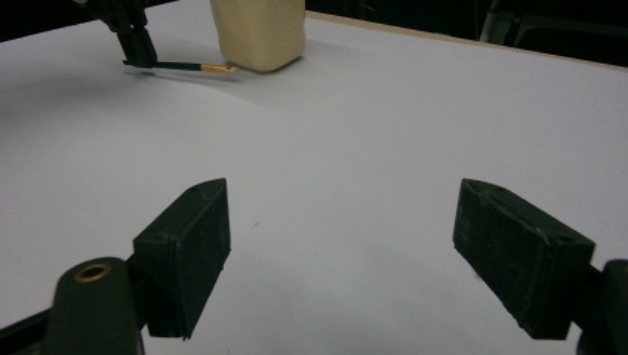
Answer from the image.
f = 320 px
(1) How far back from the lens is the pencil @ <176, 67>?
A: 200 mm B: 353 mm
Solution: B
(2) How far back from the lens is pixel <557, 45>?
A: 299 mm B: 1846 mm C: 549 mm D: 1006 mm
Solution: D
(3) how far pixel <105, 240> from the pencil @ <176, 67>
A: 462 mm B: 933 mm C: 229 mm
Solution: C
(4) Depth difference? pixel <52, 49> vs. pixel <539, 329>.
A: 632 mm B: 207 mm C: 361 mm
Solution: C
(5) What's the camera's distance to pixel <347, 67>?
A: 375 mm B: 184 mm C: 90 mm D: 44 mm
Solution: A
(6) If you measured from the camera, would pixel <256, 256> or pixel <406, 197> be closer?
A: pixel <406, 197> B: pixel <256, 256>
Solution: B
